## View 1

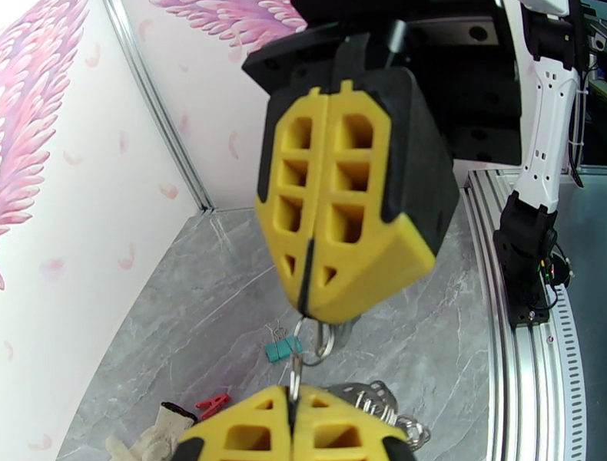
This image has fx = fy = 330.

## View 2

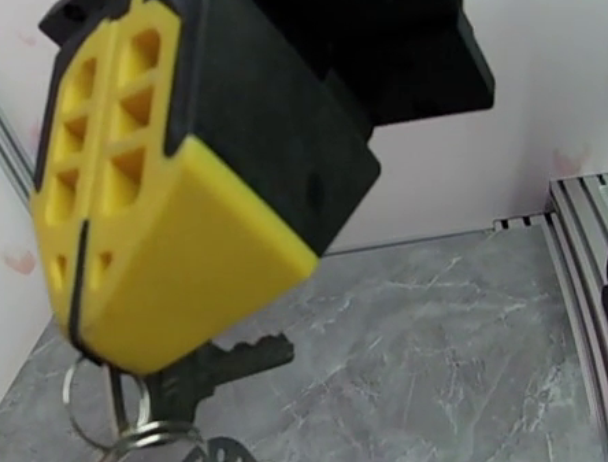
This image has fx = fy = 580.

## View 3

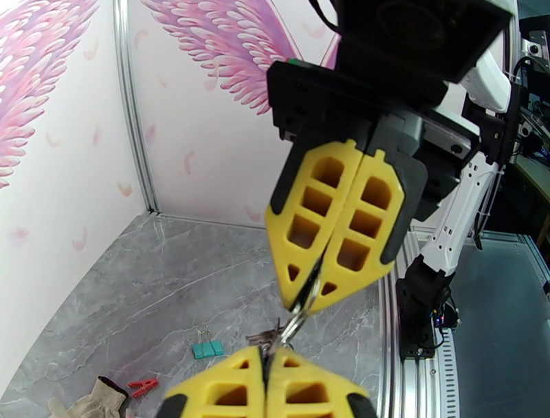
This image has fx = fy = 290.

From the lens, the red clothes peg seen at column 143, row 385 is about 15.1 inches away.
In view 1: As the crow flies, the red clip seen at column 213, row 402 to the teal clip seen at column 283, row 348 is 5.3 inches.
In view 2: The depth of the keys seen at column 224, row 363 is 4.4 inches.
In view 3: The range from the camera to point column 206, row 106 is 28.1 inches.
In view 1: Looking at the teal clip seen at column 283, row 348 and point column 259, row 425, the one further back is the teal clip seen at column 283, row 348.
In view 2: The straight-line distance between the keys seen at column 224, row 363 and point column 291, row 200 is 1.4 inches.
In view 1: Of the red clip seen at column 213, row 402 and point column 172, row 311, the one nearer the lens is the red clip seen at column 213, row 402.
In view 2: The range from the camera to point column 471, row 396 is 18.7 inches.
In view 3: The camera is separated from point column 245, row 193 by 32.3 inches.
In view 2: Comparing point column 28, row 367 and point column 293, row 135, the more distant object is point column 28, row 367.
